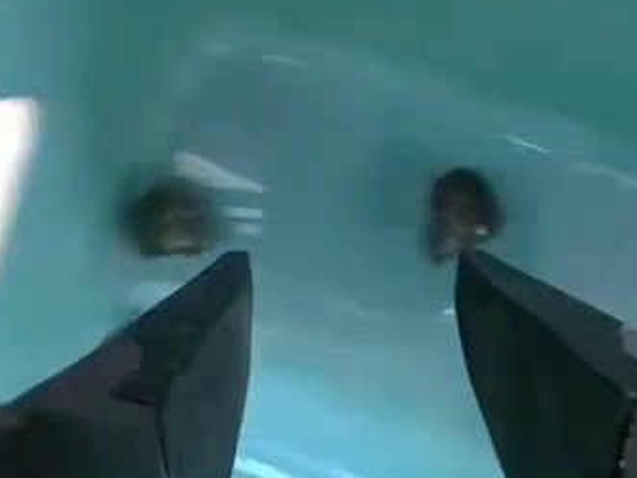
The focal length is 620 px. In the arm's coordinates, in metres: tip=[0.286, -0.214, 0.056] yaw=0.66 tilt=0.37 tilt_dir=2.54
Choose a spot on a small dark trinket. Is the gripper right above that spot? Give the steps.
Small dark trinket: at (465, 209)
Going straight down, the gripper lands at: (368, 238)
Gap right in the image ≈ 0.024 m
Gap up in the image ≈ 0.008 m
Image right, in the arm's axes = (cos(yaw), sin(yaw)) = (cos(0.66), sin(0.66)) = (0.790, 0.613)
Image up, in the arm's axes = (-sin(yaw), cos(yaw)) = (-0.613, 0.790)
Move = gap right · image right + gap up · image up = 0.024 · (0.790, 0.613) + 0.008 · (-0.613, 0.790) = (0.014, 0.021) m
Goal = tip + move = (0.286, -0.214) + (0.014, 0.021) = (0.300, -0.193) m
Distance to move = √(0.014² + 0.021²) = 0.025 m
Lined up (within 0.02 m)? 0.025 ≥ 0.02, so no
